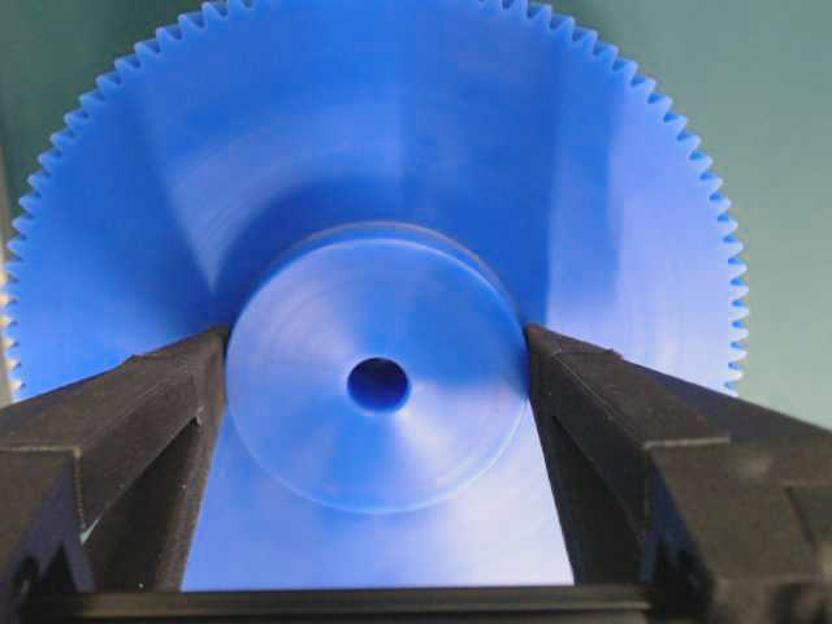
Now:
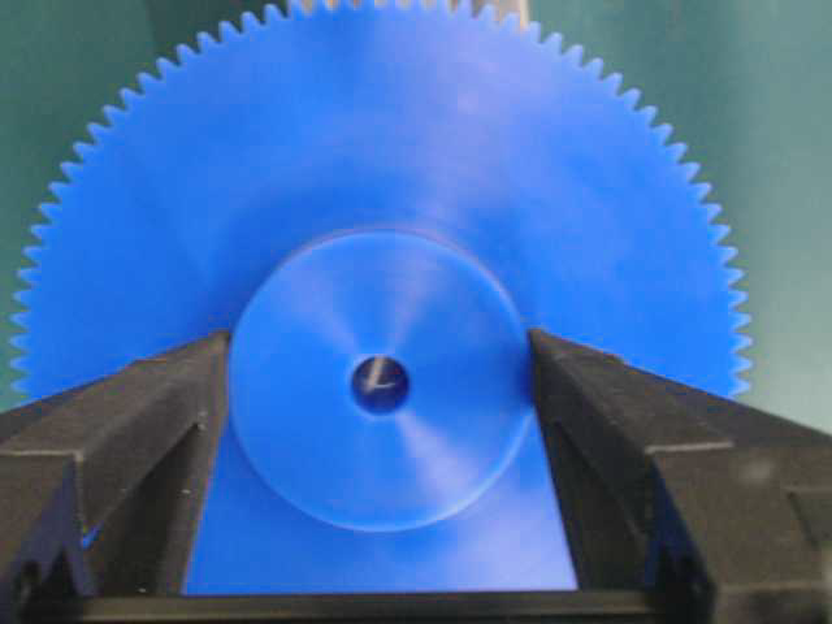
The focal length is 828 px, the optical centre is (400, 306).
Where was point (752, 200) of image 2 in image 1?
out of view
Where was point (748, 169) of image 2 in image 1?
out of view
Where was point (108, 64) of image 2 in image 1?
out of view
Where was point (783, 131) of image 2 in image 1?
out of view
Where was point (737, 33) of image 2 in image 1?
out of view
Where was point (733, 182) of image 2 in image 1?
out of view
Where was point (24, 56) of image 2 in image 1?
out of view
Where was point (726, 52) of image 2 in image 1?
out of view
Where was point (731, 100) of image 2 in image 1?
out of view
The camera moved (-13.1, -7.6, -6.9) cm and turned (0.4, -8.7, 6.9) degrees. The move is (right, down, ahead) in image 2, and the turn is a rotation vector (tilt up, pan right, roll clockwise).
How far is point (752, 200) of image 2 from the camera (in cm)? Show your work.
Match in image 1: out of view, so can't triangulate
Estimated depth: about 25.0 cm
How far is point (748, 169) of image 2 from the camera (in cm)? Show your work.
Match in image 1: out of view, so can't triangulate
Estimated depth: about 24.7 cm
